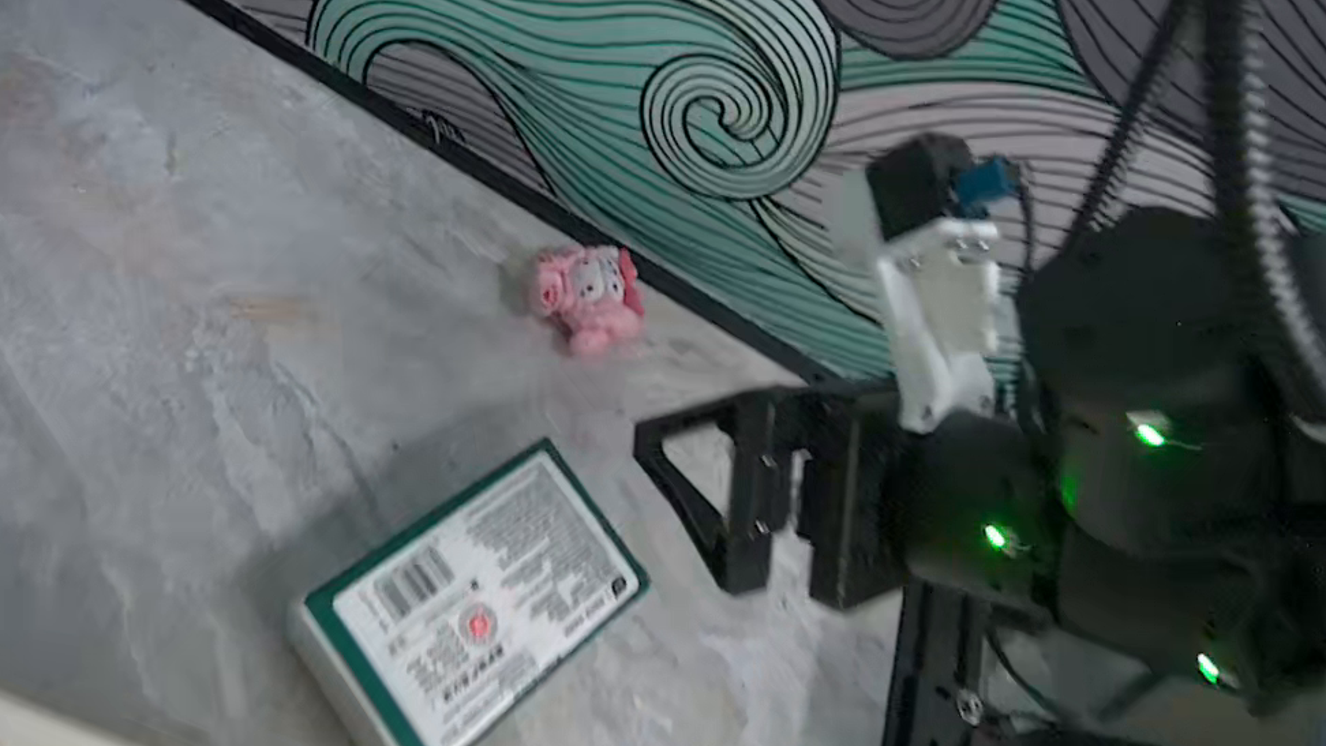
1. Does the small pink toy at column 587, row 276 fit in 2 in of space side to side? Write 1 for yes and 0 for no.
0
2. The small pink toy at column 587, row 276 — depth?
55.1 cm
